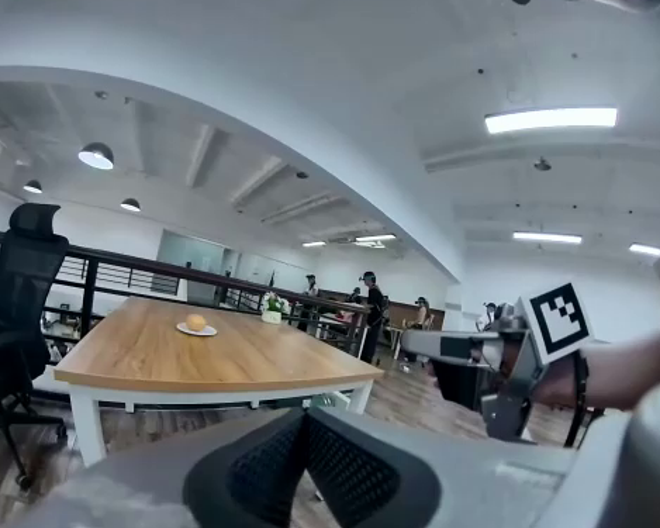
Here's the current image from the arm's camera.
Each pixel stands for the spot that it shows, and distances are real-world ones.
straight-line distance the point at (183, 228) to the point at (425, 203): 18.9 ft.
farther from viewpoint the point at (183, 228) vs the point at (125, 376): The point at (183, 228).
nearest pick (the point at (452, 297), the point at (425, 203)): The point at (425, 203).
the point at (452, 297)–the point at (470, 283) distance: 1.8 ft.
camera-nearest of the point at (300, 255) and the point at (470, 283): The point at (470, 283).
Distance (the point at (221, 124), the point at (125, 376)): 5.9 ft.
